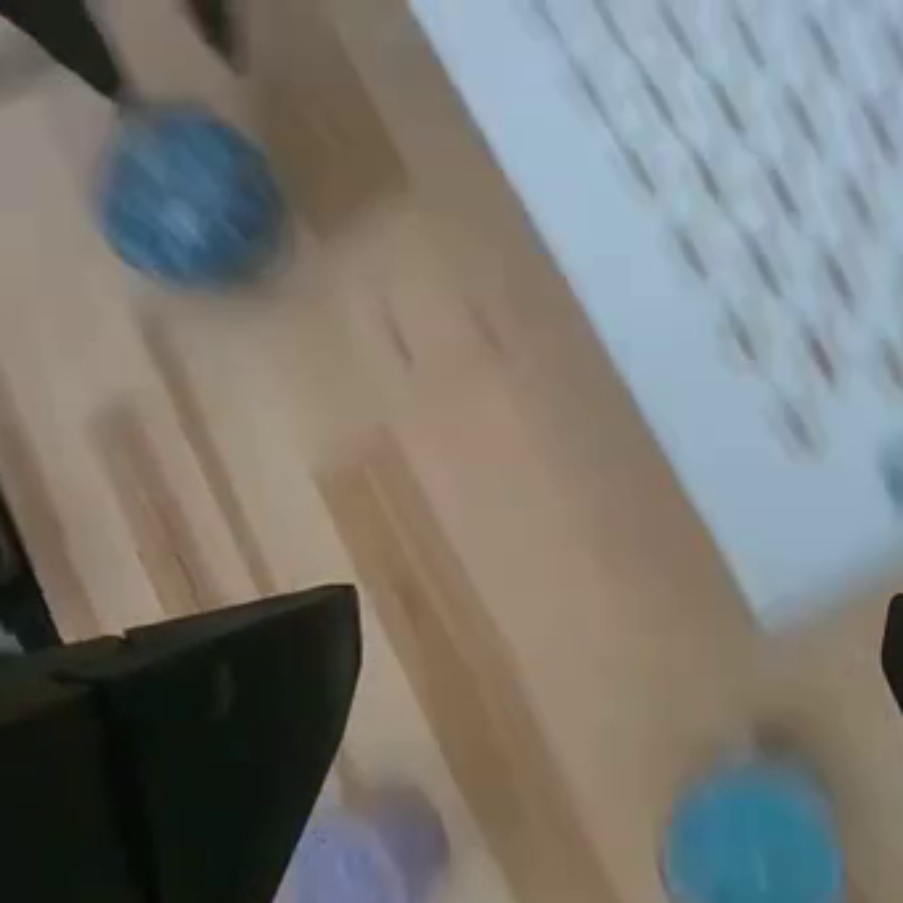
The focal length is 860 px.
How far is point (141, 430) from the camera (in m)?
0.359
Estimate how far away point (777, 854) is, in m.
0.239
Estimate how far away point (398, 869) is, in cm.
27.9
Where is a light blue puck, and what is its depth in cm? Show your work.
Pixel: (756, 846)
Edges: (665, 854), (838, 854)
Size in pixels = 838 - 665 = 173 px
Actual size: about 4.8 cm
Distance = focal length * actual size / size in pixels = 860 * 4.8 / 173 = 23.9 cm
